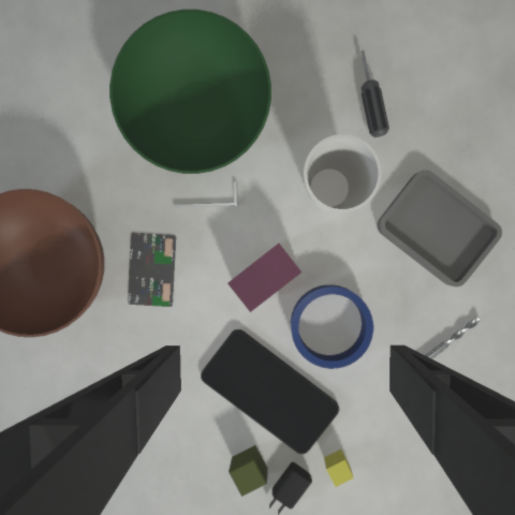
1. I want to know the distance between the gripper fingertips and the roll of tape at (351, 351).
314 mm.
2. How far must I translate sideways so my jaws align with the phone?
Left: 17 mm.
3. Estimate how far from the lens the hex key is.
439 mm.
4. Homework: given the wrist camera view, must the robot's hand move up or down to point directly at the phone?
Down.
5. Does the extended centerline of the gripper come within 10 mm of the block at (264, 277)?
No.
